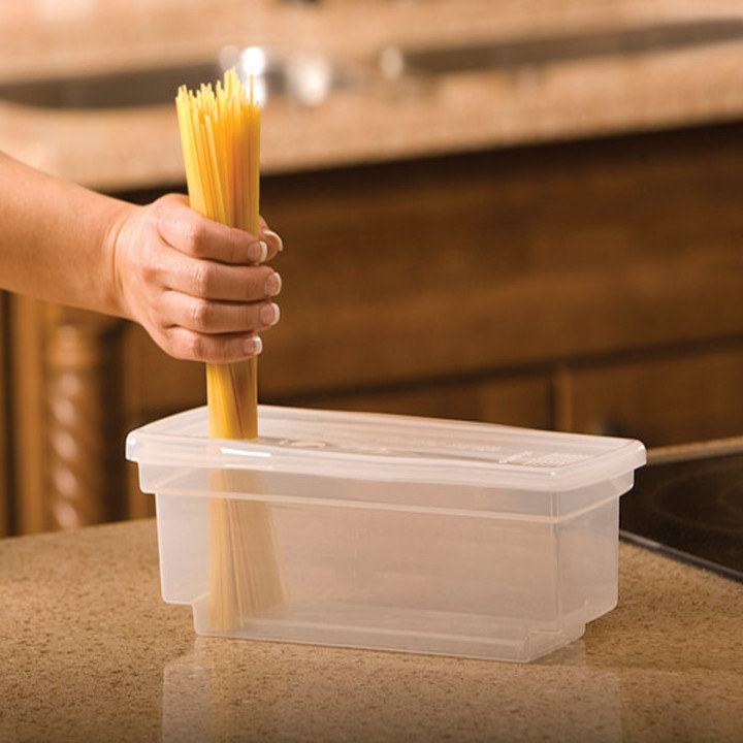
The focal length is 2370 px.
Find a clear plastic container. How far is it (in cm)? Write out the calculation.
Pixel: (395, 526)
Edge pixels: (143, 489), (614, 547)
Apparent span = sqrt((614 - 143)^2 + (547 - 489)^2) = 475 px
Physical span ≈ 21.6 cm
Depth = focal length * physical span / apparent span = 2370 * 21.6 / 475 = 107.8 cm
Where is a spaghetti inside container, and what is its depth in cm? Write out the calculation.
Pixel: (229, 384)
Edge pixels: (225, 74), (241, 623)
Apparent span = sqrt((241 - 225)^2 + (623 - 74)^2) = 549 px
Physical span ≈ 25.6 cm
Depth = focal length * physical span / apparent span = 2370 * 25.6 / 549 = 110.5 cm
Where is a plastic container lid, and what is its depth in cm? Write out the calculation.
Pixel: (391, 451)
Edge pixels: (127, 439), (643, 463)
Apparent span = sqrt((643 - 127)^2 + (463 - 439)^2) = 517 px
Physical span ≈ 23.8 cm
Depth = focal length * physical span / apparent span = 2370 * 23.8 / 517 = 109.1 cm
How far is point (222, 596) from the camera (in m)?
1.114
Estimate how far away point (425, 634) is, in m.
1.085
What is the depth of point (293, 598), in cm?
110.4
